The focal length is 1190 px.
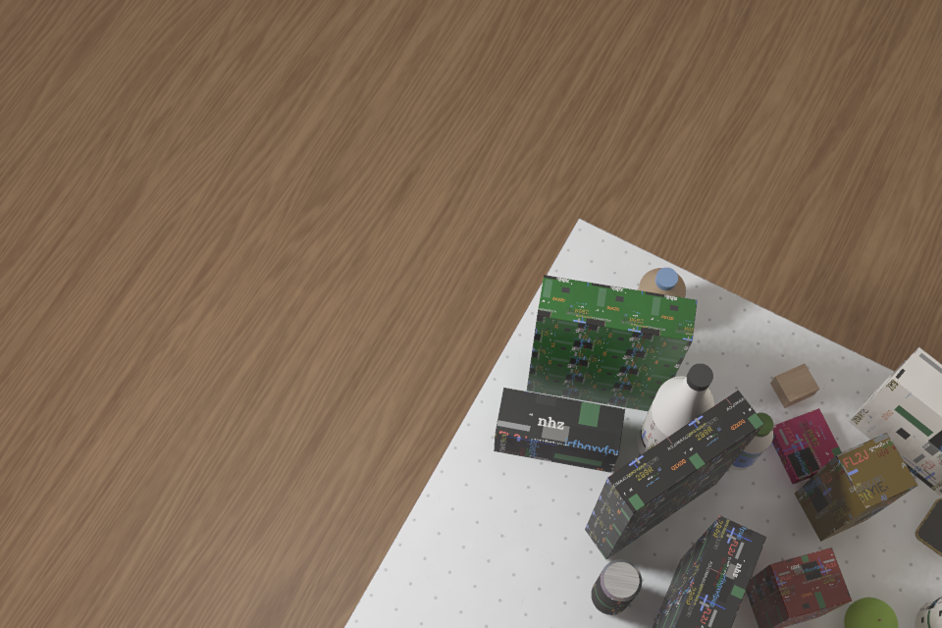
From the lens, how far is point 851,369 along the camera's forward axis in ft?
5.769

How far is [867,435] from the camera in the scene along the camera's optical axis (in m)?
1.714

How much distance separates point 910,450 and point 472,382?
117.1 centimetres

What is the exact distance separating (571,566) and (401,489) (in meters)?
0.960

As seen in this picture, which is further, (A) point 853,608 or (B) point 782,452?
(B) point 782,452

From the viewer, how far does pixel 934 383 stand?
60.75 inches

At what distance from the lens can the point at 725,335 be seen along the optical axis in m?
1.778

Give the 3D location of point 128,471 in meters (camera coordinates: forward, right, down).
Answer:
(2.582, -0.741, 0.340)

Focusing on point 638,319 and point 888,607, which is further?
point 888,607

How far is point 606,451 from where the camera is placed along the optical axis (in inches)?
63.57

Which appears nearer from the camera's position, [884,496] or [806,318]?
[884,496]

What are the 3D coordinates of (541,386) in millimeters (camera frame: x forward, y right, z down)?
(1713, 101, 103)

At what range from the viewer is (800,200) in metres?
2.824

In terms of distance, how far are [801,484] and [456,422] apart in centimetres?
105.4

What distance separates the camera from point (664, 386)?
1.543 meters

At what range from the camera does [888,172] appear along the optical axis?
2852 mm

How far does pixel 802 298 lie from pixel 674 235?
324mm
